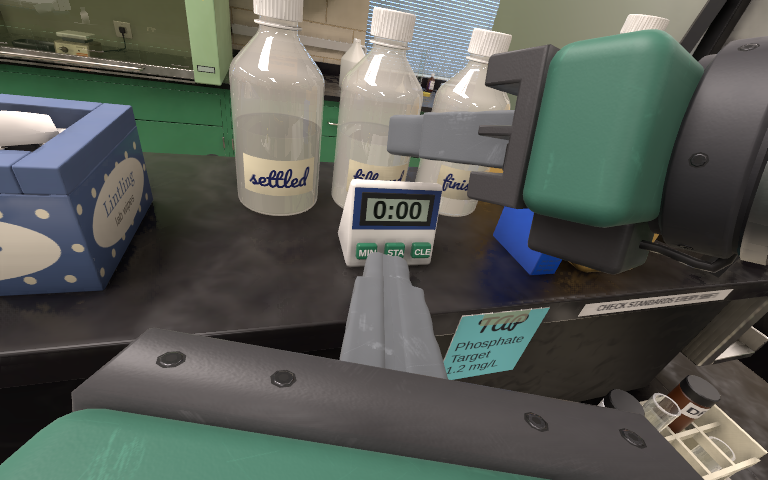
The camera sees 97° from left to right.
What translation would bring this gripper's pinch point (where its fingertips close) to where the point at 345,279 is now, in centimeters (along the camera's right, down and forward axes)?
(-2.7, 0.9, 5.2)

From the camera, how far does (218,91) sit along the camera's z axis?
71.09 inches

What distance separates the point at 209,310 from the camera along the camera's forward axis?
195 millimetres

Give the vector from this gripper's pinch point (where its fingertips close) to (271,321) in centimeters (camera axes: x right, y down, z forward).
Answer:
(-6.5, 2.8, 1.1)

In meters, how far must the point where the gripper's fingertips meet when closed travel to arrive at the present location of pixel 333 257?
0.081

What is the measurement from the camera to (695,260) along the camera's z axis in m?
0.114

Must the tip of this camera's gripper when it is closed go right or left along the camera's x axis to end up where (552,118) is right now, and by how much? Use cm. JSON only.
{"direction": "right", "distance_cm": 4.7}

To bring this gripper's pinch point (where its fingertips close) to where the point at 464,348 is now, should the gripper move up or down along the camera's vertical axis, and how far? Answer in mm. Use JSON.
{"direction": "down", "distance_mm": 63}

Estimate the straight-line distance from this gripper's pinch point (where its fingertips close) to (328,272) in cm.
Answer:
6.8

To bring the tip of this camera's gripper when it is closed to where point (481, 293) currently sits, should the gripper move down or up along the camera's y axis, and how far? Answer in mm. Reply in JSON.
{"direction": "down", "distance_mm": 20}

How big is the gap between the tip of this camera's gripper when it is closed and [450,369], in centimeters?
13.0

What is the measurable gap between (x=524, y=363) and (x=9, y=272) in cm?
40.0

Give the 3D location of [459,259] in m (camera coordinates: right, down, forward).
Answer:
(0.063, 0.016, 0.282)

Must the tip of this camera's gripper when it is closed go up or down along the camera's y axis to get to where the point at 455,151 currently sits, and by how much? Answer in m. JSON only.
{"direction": "up", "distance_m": 0.064}

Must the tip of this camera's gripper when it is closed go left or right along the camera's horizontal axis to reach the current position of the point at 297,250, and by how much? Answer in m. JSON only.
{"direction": "left", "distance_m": 0.065}

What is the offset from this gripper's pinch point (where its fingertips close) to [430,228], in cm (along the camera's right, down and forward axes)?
(3.5, -2.8, 6.9)

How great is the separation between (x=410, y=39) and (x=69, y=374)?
0.974ft

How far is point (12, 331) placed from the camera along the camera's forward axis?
0.540 feet

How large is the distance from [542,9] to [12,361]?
91.4 centimetres

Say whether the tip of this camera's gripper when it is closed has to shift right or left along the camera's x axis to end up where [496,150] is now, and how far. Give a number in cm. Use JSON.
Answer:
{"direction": "right", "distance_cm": 5.1}
